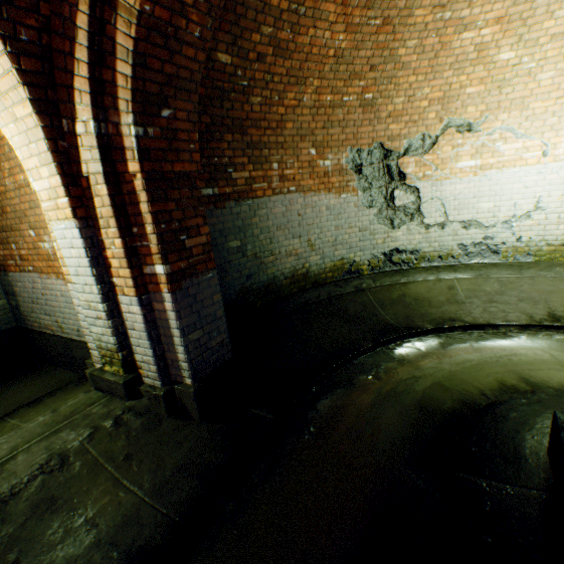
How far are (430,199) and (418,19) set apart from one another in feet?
8.67

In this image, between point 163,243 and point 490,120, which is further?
point 490,120

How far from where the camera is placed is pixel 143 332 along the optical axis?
3.26 meters

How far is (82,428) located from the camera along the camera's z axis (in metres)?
3.06

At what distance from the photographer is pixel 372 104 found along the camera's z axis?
17.2 ft

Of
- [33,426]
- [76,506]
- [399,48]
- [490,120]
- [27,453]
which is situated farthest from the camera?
[490,120]

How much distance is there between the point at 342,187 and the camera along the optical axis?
224 inches

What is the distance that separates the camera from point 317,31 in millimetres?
4246

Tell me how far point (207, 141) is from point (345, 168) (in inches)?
98.6

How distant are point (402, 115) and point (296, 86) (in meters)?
1.95

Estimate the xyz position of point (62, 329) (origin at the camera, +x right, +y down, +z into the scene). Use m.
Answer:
(-3.51, 0.77, 5.29)

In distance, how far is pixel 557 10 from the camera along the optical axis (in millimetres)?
4228

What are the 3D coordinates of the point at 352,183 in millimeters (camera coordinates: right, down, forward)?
(1257, -1729, 5733)

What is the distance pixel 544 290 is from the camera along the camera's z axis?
208 inches

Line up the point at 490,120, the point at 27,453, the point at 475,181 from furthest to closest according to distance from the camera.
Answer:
the point at 475,181 > the point at 490,120 > the point at 27,453

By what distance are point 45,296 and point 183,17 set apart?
4.57 metres

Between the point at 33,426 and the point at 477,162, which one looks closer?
the point at 33,426

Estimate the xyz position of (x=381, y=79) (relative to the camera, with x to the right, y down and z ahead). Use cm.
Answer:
(154, -309, 504)

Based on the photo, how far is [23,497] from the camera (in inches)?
96.9

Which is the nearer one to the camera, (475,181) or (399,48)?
(399,48)

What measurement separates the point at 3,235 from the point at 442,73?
737 cm

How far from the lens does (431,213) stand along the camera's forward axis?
5.95 metres

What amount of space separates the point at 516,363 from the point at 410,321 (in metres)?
1.59
